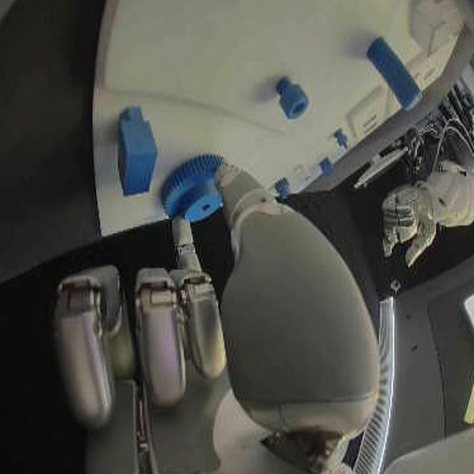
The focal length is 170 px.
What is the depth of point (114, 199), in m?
0.10
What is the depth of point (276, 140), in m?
0.13
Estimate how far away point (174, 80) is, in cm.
4.7
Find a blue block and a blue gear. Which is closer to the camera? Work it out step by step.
Blue block: at (138, 153), depth ≈ 5.3 cm
Blue gear: at (190, 194), depth ≈ 11.5 cm
Compare the depths: 5.3 < 11.5
Answer: blue block
